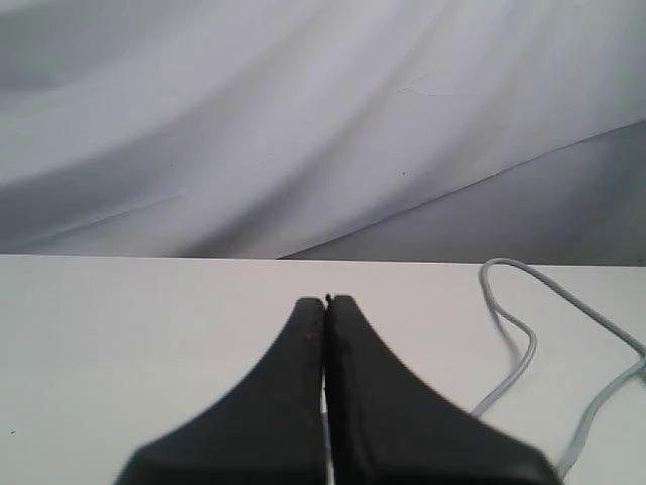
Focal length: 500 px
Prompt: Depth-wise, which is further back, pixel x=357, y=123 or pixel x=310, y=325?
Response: pixel x=357, y=123

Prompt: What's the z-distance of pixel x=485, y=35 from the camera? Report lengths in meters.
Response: roughly 0.840 m

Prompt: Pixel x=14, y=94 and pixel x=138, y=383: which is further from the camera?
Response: pixel x=14, y=94

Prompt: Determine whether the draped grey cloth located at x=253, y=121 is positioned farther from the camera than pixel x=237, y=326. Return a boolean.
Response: true

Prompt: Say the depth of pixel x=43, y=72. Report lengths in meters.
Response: roughly 0.778 m

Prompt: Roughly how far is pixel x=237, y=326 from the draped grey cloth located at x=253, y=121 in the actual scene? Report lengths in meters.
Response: roughly 0.426 m

